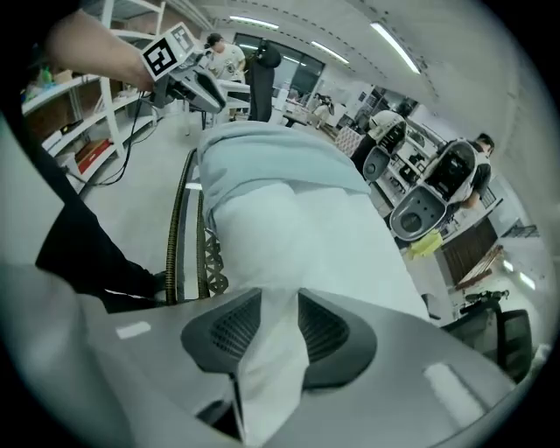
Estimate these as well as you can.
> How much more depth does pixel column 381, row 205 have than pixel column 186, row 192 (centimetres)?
211.0
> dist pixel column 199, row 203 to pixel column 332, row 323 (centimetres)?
29.2
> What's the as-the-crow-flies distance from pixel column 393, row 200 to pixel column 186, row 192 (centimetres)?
362.0
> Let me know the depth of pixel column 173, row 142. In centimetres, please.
129.6
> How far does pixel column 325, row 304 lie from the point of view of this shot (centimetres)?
7.7
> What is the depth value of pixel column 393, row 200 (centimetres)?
247.0
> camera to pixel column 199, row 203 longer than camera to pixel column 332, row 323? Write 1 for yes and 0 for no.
1
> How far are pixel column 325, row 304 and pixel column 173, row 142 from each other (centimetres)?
220.4
